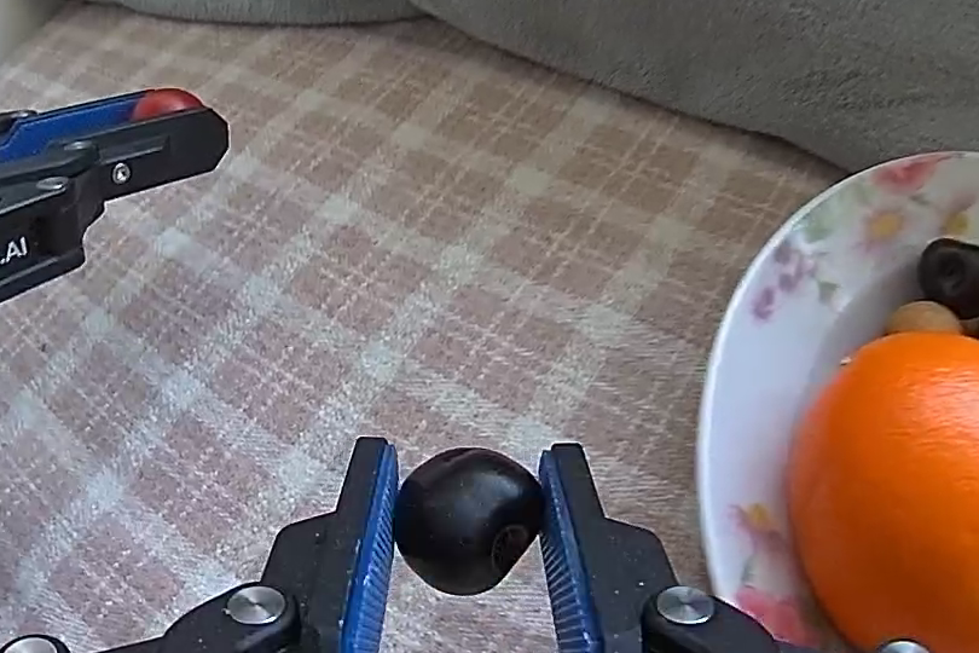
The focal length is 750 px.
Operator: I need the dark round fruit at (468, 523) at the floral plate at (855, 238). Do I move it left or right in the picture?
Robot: right
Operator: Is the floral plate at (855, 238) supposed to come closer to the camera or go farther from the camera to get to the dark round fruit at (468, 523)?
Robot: closer
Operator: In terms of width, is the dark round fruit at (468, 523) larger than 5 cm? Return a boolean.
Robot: False
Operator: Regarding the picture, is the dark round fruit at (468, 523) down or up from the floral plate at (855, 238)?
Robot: down
